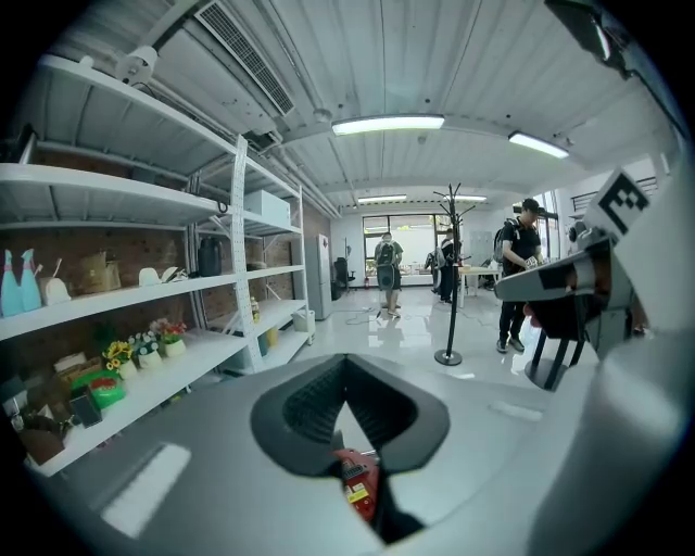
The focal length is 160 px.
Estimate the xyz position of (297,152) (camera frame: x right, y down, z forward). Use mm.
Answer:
(-779, -1958, 2095)

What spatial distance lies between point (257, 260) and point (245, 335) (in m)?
1.194

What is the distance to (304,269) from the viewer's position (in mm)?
1730

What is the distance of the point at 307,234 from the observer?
3430mm

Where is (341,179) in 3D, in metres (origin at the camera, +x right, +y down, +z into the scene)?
(-0.133, -2.141, 3.189)

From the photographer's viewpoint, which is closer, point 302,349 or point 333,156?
point 302,349

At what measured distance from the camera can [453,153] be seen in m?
2.040

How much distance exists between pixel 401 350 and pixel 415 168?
3169mm

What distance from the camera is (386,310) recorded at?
10.010 feet

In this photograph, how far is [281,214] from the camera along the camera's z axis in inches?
53.75

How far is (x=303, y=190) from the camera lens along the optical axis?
2750 millimetres

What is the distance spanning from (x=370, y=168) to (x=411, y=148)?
2.915 ft

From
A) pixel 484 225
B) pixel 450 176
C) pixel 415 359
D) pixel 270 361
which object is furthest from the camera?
pixel 484 225

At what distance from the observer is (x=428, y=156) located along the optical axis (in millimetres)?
2240

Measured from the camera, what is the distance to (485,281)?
425.7 centimetres

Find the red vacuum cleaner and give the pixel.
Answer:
(356, 484)

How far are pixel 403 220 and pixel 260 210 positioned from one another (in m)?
4.523

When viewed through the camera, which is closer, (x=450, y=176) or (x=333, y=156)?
(x=333, y=156)
